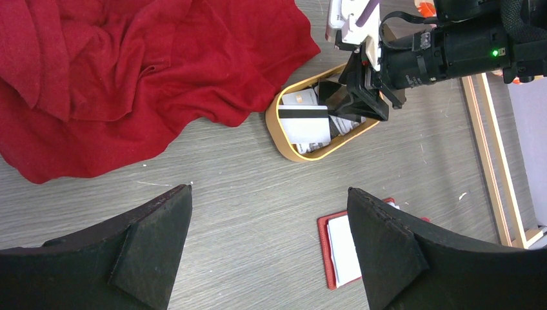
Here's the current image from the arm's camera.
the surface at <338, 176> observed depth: 0.43 meters
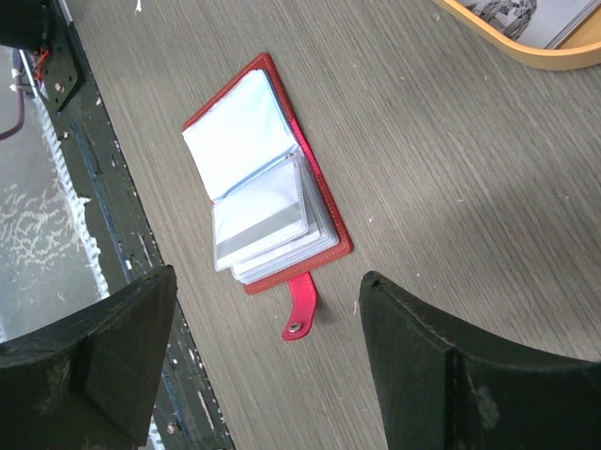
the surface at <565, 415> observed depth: 0.05 meters
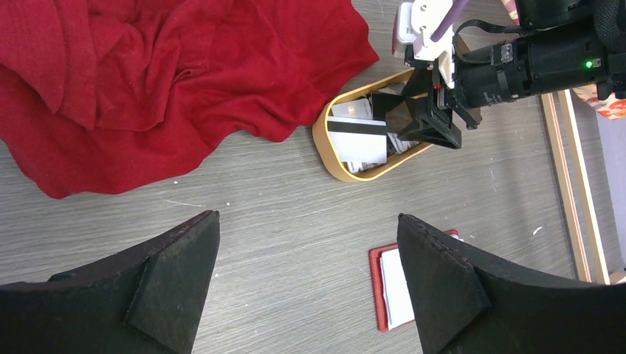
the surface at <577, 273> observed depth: 0.60 meters
